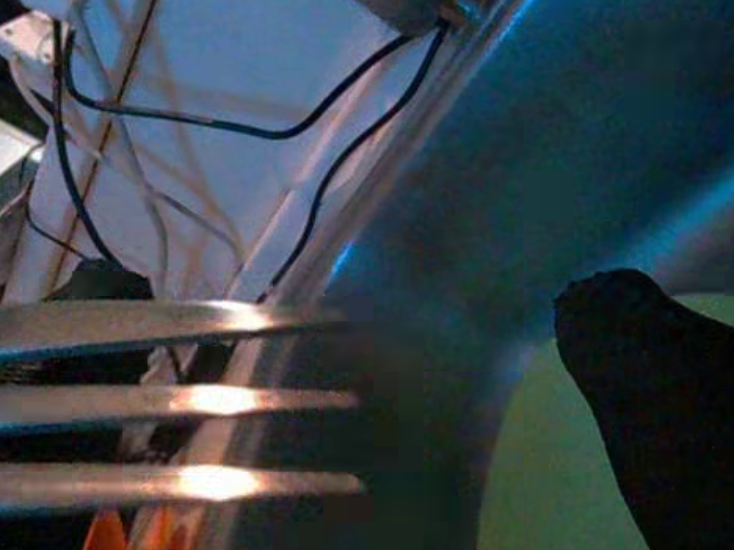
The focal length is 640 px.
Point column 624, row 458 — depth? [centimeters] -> 8.7
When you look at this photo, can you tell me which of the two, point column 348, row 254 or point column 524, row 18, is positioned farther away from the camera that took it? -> point column 348, row 254
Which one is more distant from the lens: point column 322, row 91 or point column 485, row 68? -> point column 322, row 91
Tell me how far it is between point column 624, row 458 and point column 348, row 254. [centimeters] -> 32.1
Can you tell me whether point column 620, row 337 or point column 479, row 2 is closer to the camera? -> point column 620, row 337
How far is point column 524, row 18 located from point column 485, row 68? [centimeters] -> 3.1
